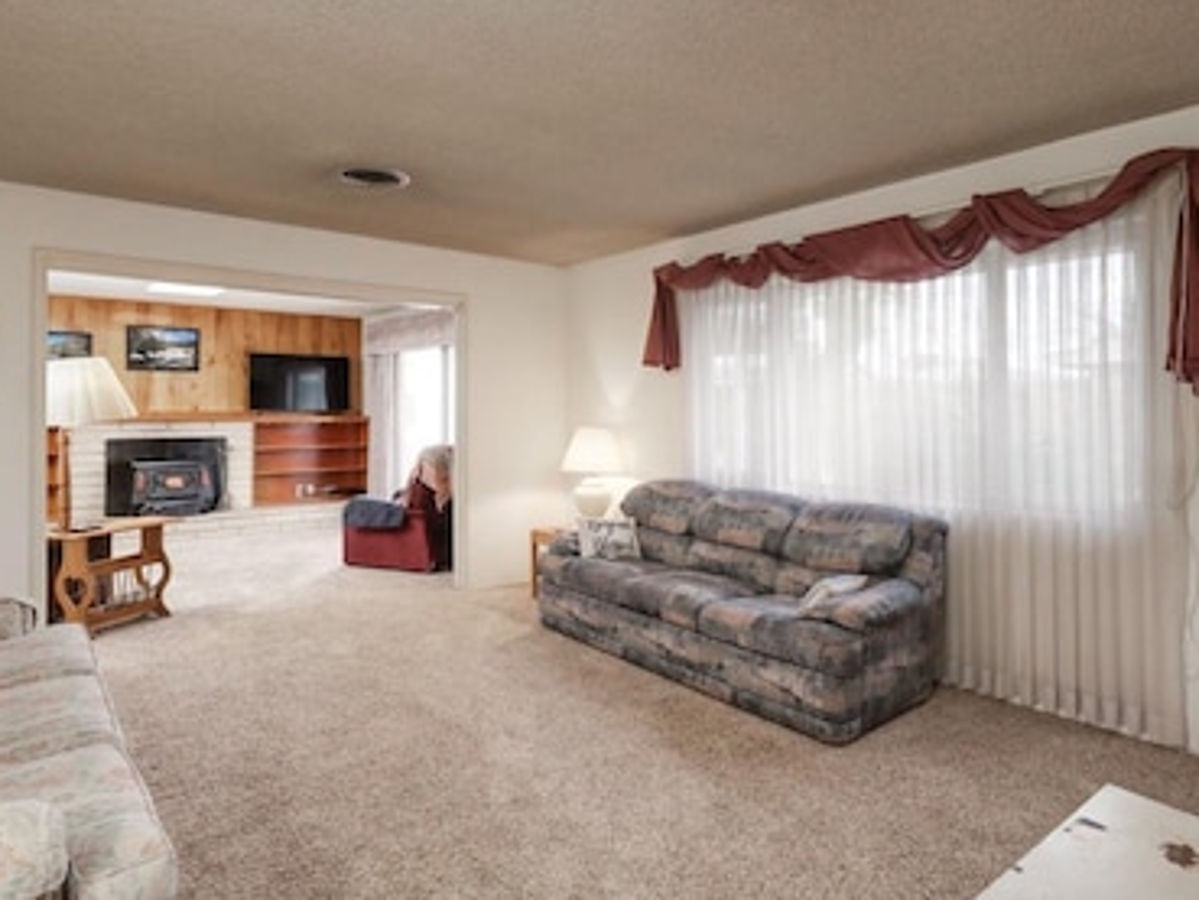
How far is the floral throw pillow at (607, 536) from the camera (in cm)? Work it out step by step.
Endpoints: (576, 538), (637, 538)
Physical size ~ 34.0 cm
Apparent size = 637 - 576 = 61 px
Focal length ~ 760 px
Distance = focal length * physical size / apparent size = 760 * 34.0 / 61 = 423.6 cm
